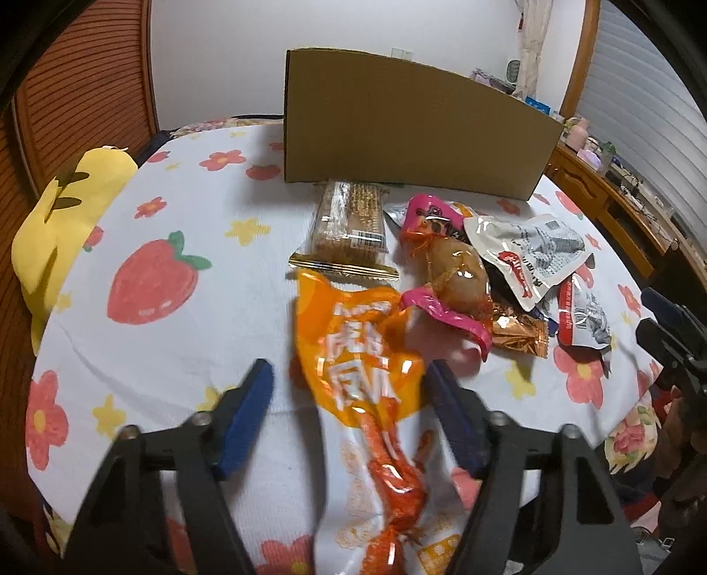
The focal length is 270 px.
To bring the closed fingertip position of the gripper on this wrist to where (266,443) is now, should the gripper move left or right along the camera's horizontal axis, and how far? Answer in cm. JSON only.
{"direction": "left", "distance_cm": 3.6}

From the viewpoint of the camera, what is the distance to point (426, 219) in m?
0.17

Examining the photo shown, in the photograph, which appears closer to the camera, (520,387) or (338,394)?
(338,394)

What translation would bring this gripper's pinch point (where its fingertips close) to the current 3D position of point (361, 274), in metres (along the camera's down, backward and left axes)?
(-0.046, -0.030, -0.006)

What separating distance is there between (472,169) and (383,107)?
0.12 metres

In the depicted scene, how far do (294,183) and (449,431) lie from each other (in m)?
0.22

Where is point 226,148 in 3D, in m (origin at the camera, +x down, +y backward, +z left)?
(-0.177, -0.273, 0.152)

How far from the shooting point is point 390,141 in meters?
0.21

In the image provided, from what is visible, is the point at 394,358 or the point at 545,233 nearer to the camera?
the point at 394,358

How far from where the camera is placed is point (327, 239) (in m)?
0.16

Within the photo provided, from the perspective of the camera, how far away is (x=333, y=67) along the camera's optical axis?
147 mm

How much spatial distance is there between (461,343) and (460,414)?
0.236 feet

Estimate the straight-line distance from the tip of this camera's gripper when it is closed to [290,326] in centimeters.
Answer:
3.7

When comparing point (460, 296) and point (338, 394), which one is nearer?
point (338, 394)

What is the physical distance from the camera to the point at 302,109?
17.3 centimetres

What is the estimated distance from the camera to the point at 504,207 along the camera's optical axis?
264 millimetres

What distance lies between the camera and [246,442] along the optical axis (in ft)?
0.26

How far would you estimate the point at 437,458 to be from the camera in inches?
3.99

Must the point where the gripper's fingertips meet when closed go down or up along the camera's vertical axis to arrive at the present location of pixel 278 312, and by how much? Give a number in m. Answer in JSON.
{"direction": "up", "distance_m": 0.025}

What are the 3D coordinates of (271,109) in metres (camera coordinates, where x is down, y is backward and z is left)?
(-1.365, -1.613, 0.594)

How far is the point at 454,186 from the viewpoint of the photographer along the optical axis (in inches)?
10.18

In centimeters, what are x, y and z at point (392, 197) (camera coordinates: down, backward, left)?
(-8.7, -23.2, -3.7)

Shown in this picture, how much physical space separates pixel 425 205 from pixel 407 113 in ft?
0.29

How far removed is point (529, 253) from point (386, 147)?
0.15m

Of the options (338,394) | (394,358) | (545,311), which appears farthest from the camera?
(545,311)

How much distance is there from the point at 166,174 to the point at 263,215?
6.30 inches

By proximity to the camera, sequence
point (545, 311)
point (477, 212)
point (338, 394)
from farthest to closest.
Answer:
point (477, 212) → point (545, 311) → point (338, 394)
